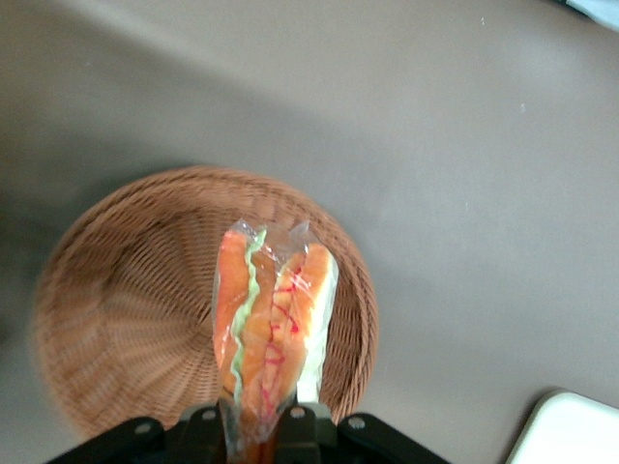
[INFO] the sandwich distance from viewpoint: 14.0 cm
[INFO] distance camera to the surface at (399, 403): 41.1 cm
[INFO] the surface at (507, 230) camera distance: 39.2 cm
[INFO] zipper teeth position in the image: can't see any zipper teeth
